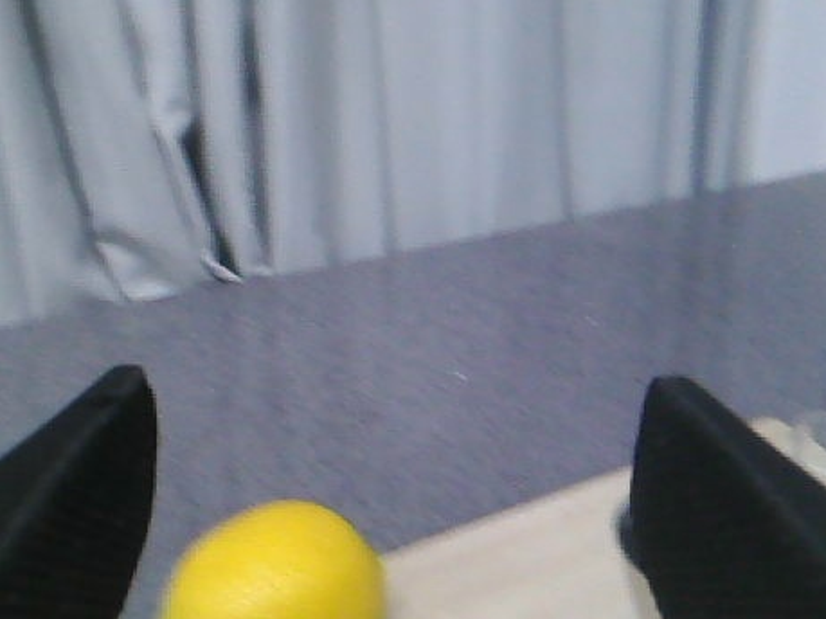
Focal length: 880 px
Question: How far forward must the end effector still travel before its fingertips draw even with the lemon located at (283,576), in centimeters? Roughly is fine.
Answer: 15 centimeters

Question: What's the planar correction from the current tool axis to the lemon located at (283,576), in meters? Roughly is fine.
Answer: 0.04 meters left / 0.17 meters down

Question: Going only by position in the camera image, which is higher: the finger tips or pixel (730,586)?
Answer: the finger tips

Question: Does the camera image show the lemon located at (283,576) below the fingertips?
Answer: yes

